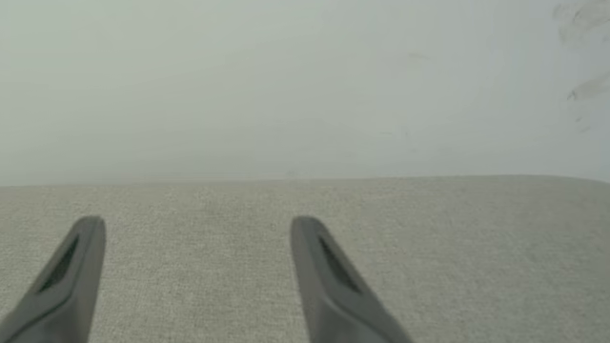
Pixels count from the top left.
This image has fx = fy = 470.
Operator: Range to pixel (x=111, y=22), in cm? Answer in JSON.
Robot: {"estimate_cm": 55.9}
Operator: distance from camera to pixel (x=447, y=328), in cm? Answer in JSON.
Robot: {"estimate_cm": 29.7}
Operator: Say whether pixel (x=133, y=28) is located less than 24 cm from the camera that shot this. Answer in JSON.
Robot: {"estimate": false}
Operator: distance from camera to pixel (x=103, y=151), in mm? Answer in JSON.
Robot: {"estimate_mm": 636}
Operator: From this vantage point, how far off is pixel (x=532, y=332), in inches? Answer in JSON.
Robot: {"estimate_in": 11.8}
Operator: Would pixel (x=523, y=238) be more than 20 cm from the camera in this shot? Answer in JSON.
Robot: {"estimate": true}
